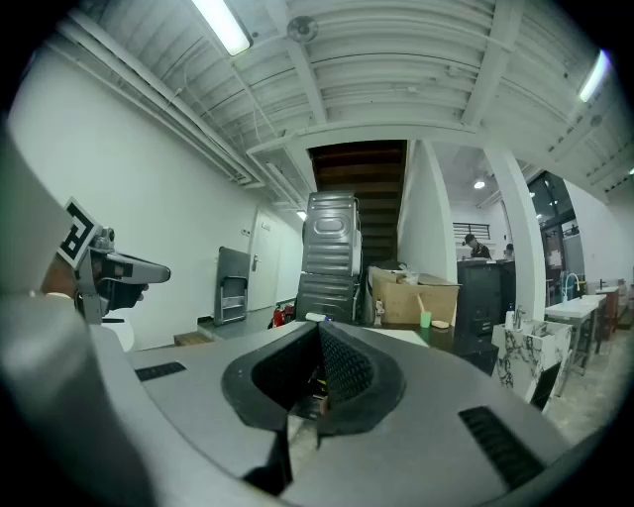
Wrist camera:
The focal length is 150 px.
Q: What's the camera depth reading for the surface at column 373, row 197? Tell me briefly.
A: Somewhere near 2.15 m.
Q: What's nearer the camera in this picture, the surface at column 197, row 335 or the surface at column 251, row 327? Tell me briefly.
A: Looks like the surface at column 197, row 335.
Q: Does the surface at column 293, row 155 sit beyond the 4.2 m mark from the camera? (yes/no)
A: no
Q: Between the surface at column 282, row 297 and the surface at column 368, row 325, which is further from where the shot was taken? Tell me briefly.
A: That would be the surface at column 282, row 297.
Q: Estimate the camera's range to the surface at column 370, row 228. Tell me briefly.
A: Depth: 2.56 m.
